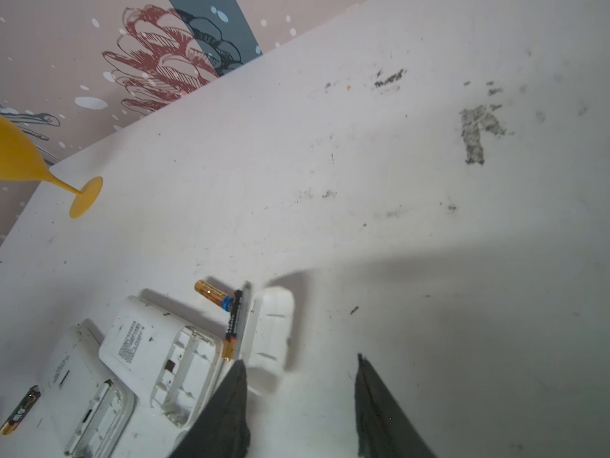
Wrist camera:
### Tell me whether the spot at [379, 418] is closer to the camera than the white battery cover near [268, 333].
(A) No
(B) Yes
B

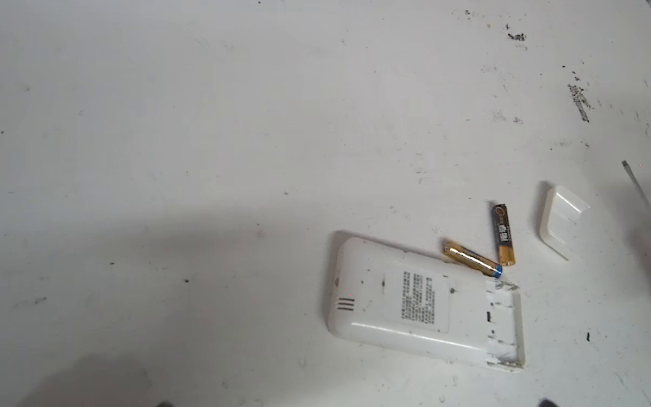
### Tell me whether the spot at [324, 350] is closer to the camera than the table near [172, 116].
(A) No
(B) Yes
B

